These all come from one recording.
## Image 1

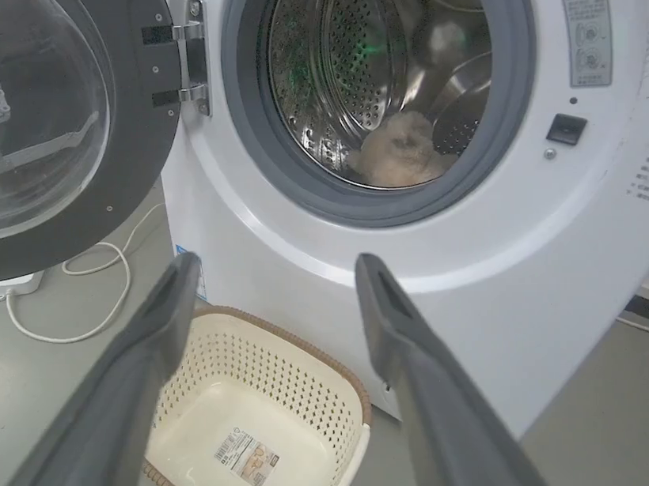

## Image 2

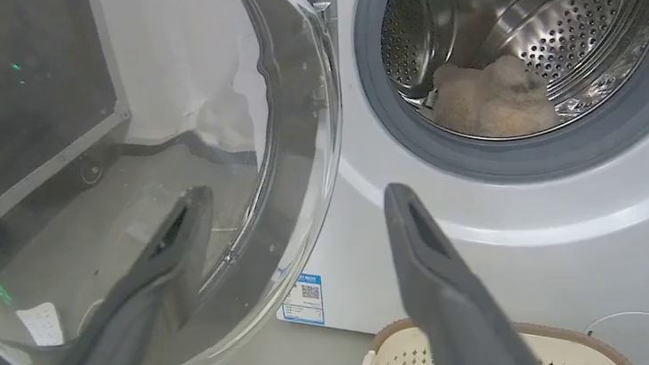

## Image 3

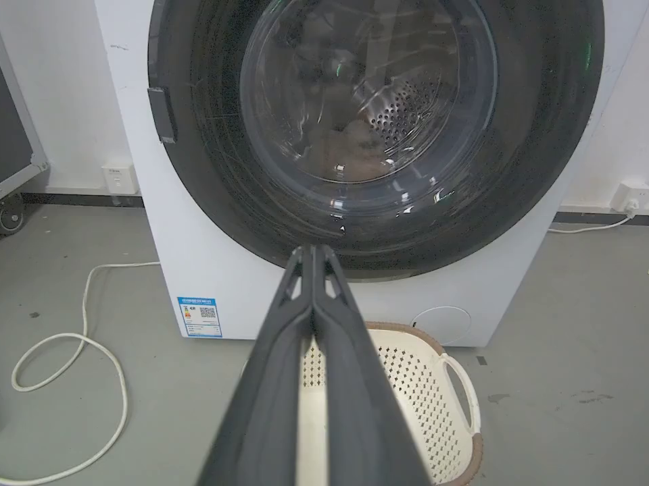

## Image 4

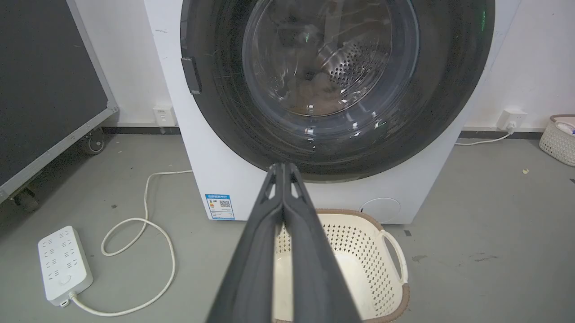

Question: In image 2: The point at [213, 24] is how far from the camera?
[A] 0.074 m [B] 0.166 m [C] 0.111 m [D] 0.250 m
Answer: D

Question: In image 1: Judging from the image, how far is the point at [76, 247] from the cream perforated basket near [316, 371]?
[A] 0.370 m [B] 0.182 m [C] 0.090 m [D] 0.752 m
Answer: A

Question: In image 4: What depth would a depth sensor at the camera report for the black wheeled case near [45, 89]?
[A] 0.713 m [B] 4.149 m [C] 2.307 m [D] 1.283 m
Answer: A

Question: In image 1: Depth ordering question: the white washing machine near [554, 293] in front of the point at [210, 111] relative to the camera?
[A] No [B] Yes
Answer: B

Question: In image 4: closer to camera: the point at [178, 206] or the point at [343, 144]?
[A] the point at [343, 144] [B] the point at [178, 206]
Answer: A

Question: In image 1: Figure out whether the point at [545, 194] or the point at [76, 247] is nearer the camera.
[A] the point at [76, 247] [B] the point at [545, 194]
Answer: B

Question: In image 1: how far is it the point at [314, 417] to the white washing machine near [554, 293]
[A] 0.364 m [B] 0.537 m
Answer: A

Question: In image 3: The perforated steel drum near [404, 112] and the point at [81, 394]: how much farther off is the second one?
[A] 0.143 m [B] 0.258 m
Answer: A

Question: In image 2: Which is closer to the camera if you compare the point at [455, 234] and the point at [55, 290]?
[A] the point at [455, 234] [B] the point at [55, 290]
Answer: B

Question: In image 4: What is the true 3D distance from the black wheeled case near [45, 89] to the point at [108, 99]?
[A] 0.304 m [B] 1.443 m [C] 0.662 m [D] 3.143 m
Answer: A

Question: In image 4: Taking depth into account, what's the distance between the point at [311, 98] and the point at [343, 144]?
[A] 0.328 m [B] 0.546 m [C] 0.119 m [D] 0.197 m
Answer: C

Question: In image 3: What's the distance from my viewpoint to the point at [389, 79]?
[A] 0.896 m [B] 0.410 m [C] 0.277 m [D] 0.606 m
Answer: B

